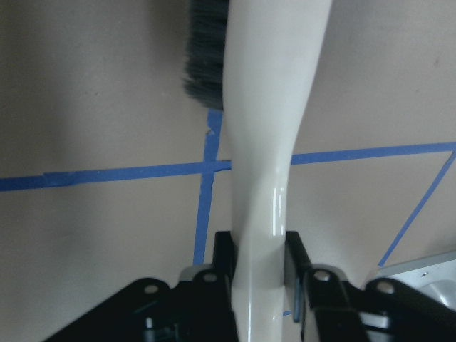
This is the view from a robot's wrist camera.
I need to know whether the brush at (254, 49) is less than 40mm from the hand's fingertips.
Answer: no
